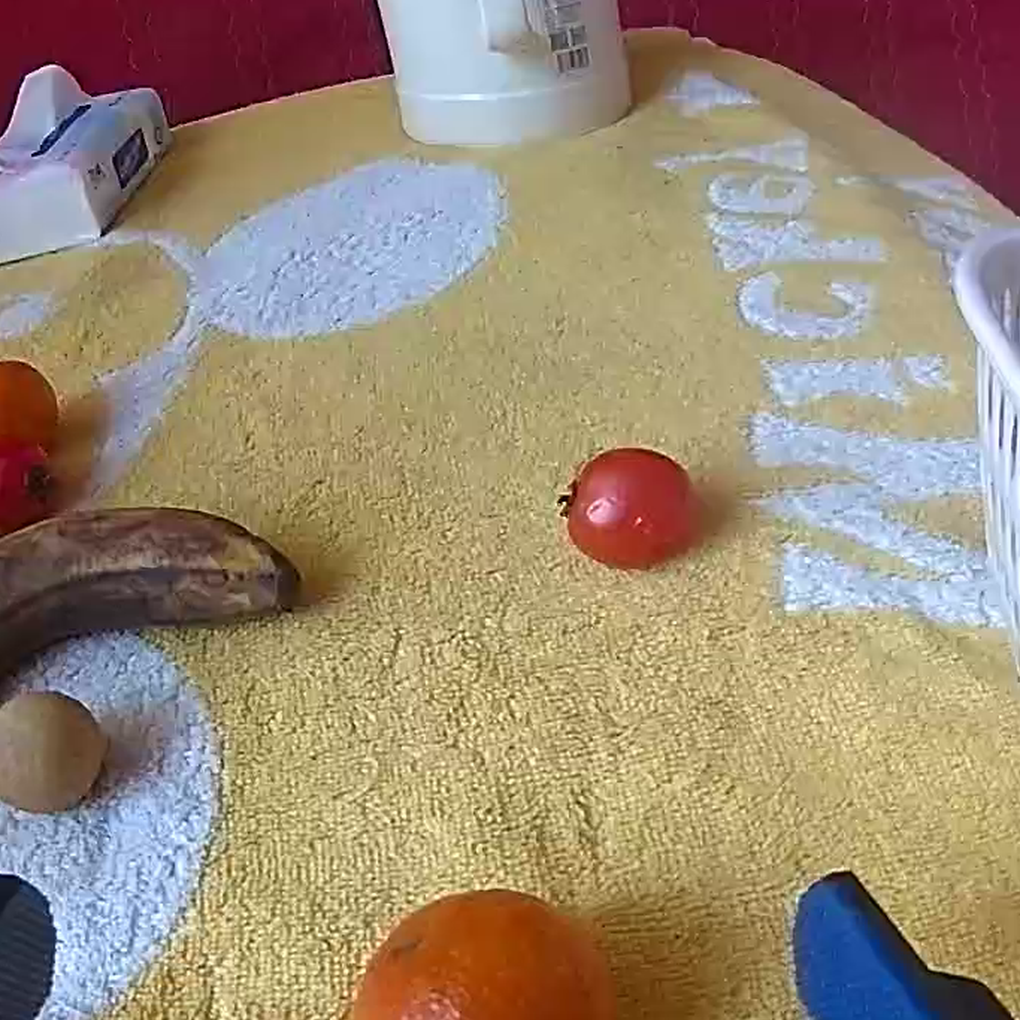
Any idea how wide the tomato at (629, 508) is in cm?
2.9 cm.
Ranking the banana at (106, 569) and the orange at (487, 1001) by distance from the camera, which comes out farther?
The banana.
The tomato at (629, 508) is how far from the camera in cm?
19.4 cm.
